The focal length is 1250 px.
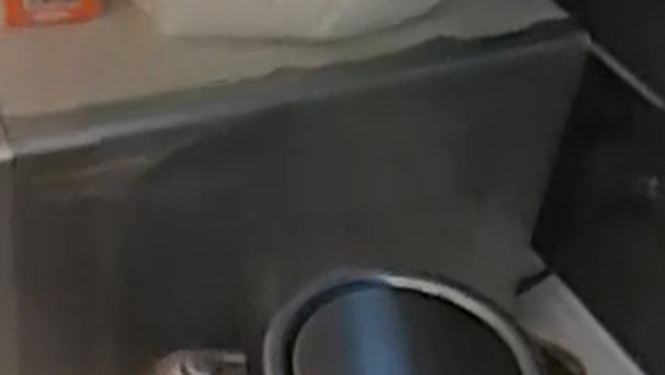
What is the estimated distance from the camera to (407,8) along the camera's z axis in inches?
24.31

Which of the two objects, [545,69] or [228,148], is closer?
[228,148]

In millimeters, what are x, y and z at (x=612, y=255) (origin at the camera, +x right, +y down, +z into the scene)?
(160, 39, 727)

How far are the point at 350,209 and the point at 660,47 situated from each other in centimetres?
19.2

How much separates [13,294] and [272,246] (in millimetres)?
134

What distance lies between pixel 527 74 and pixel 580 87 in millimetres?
52

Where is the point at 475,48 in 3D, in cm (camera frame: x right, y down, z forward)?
(7.3, -7.1, 63.8)

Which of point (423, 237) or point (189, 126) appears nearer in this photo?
point (189, 126)

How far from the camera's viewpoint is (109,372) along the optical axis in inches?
26.89

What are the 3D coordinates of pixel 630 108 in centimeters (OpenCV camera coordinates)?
(16.3, -4.4, 69.2)

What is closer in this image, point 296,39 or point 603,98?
point 296,39

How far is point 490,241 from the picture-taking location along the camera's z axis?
0.733m

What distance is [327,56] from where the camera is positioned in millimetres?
622

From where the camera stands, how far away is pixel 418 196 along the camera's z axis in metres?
0.660

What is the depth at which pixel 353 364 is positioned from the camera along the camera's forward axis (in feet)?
1.949

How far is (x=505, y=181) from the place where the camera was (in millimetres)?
673

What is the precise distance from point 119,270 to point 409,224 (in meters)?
0.157

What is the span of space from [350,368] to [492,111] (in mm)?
153

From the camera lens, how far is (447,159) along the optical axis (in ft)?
2.131

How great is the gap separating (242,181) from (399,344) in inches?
4.27

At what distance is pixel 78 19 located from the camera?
61.9 centimetres
